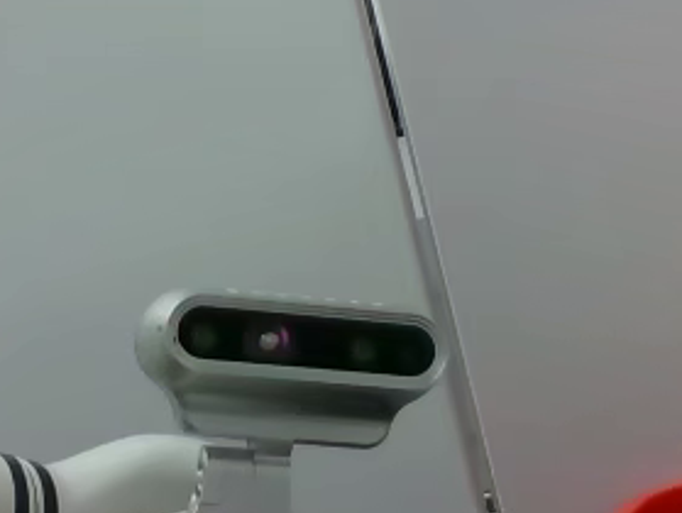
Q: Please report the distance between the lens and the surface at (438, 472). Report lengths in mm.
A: 704 millimetres
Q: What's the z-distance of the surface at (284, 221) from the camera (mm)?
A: 713 millimetres
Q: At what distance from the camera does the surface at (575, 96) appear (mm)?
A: 710 millimetres
